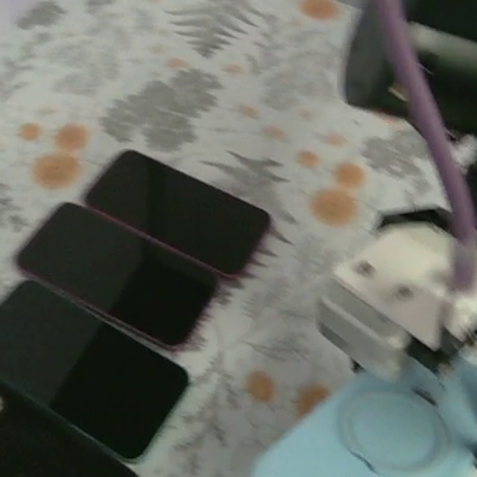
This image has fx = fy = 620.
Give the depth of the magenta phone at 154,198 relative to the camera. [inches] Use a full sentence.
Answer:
The magenta phone at 154,198 has a depth from the camera of 20.0 in.
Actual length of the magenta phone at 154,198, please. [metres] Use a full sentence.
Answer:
Measured end to end, the magenta phone at 154,198 is approximately 0.144 m.
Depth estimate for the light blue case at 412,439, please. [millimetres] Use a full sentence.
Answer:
The light blue case at 412,439 is at a depth of 310 mm.
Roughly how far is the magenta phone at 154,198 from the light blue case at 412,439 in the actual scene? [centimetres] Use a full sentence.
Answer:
Measured in 3D, the distance from the magenta phone at 154,198 to the light blue case at 412,439 is 27.9 cm.
